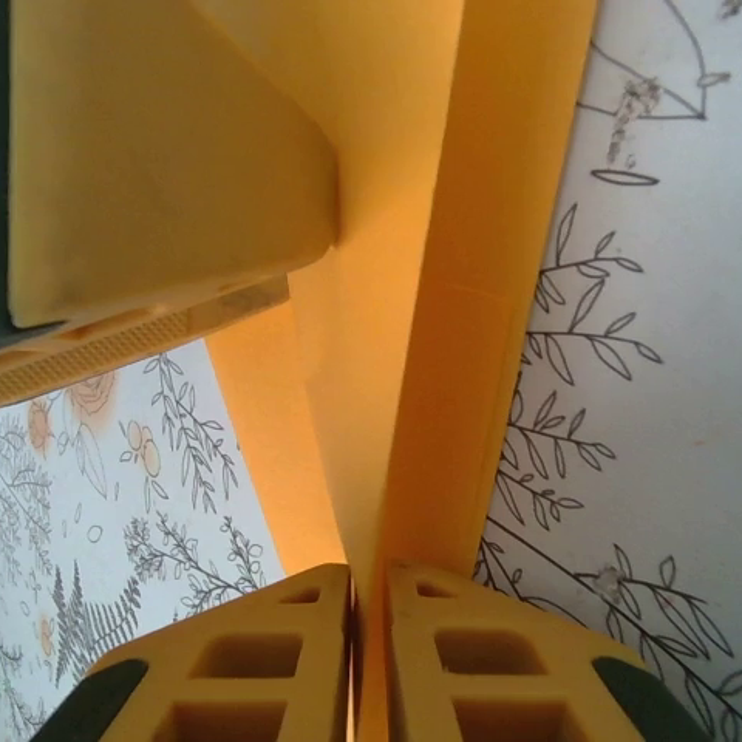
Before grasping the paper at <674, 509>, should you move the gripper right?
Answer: yes
